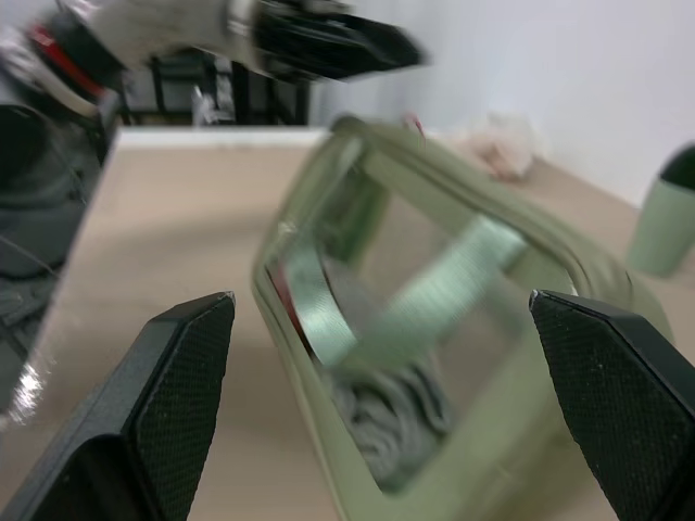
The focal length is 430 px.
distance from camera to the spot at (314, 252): 310 mm.
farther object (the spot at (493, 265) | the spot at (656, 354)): The spot at (493, 265).
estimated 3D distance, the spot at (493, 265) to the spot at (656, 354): 119 mm.
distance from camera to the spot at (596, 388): 77 mm.
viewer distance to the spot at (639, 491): 67 mm.
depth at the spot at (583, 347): 81 mm.
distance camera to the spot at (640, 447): 67 mm.
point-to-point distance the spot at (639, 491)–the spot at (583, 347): 24 mm.
